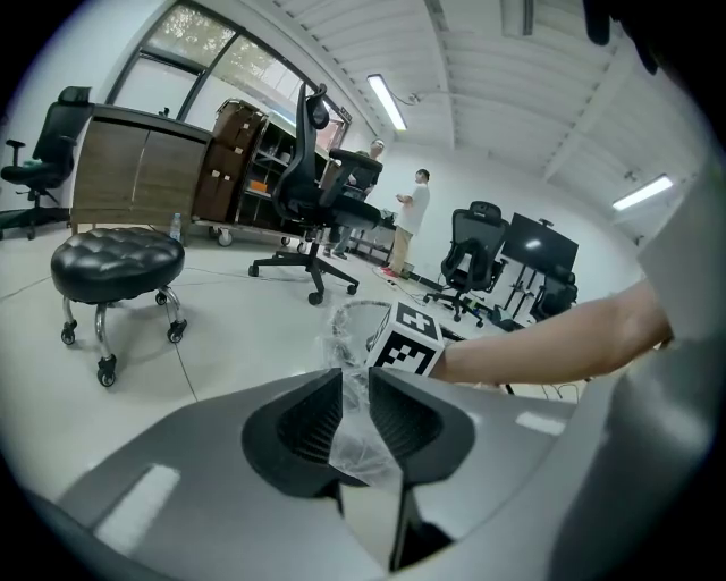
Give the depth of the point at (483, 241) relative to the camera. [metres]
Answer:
Approximately 1.284 metres.
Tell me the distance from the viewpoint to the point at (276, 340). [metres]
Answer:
Roughly 0.486 metres.
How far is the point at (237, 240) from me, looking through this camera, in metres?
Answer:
Around 1.448 metres.
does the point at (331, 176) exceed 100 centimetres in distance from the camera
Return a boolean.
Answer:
true
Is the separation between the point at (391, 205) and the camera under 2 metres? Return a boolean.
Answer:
false
